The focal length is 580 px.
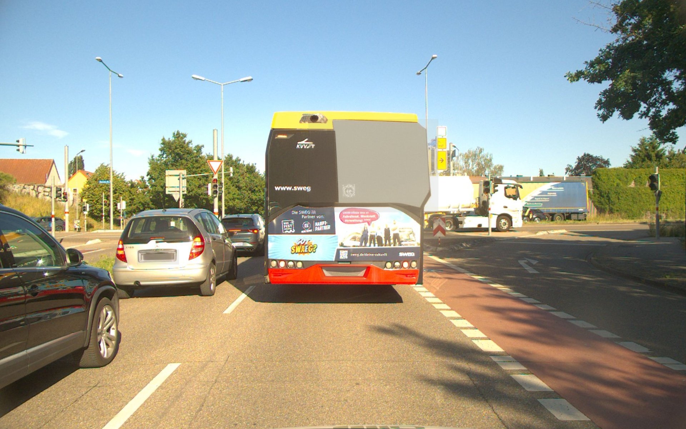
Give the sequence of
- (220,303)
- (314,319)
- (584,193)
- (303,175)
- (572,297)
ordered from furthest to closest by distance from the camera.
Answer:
(584,193), (572,297), (220,303), (303,175), (314,319)

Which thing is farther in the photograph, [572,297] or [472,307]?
[572,297]

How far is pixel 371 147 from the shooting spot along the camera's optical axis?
9.02 m

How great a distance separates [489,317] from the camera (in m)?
8.47

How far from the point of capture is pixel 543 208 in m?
54.3

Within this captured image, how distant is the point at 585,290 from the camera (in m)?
11.8

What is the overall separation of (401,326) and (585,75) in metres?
9.61

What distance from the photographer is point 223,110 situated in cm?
3275

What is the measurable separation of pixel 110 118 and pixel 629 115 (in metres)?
39.5

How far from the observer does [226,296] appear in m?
10.5

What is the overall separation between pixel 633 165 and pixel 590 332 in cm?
7093

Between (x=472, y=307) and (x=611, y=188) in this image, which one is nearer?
(x=472, y=307)

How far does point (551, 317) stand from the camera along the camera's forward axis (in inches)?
337

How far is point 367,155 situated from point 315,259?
1.75m

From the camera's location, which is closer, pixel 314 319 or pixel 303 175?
pixel 314 319

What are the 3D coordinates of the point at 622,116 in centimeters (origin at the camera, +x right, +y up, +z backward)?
(714, 235, -1504)

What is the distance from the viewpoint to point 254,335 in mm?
7186

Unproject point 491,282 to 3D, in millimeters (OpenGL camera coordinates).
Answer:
(3152, -1507, -12687)

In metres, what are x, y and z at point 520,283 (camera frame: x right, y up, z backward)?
(3.75, -1.51, -12.60)

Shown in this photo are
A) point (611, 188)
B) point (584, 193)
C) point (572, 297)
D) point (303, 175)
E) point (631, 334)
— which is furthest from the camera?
point (611, 188)

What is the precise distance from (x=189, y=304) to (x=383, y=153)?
407cm

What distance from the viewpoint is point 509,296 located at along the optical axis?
10698 millimetres

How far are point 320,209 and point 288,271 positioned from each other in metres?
1.05
